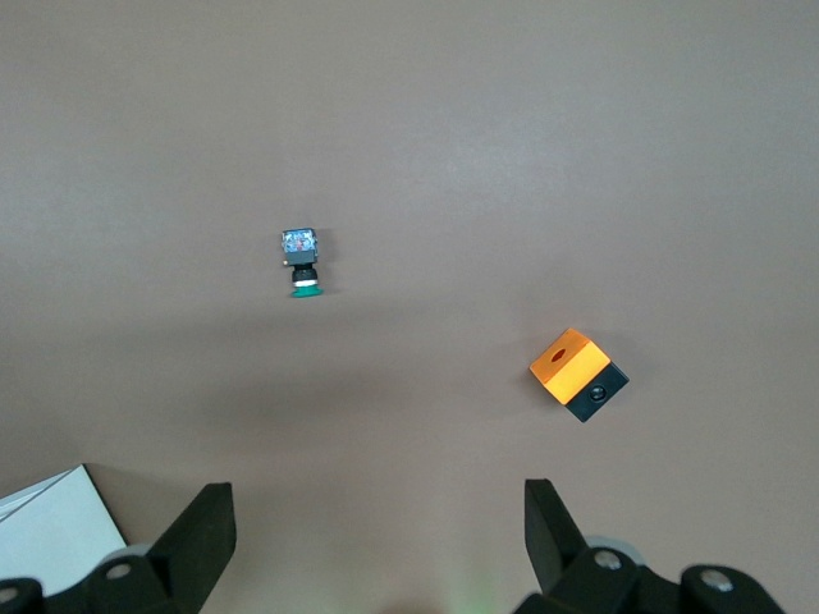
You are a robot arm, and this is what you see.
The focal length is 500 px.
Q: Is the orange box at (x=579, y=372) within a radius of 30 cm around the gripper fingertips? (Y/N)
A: N.
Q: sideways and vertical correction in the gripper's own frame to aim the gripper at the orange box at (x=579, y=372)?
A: Go 0.198 m right and 0.055 m down.
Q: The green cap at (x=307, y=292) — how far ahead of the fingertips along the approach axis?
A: That'd be 0.426 m.
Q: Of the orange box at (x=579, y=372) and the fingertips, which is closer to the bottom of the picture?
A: The fingertips are nearer the bottom of the picture than the orange box at (x=579, y=372).
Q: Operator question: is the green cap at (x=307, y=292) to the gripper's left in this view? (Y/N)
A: Y.
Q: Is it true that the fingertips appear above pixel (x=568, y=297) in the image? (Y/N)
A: N.
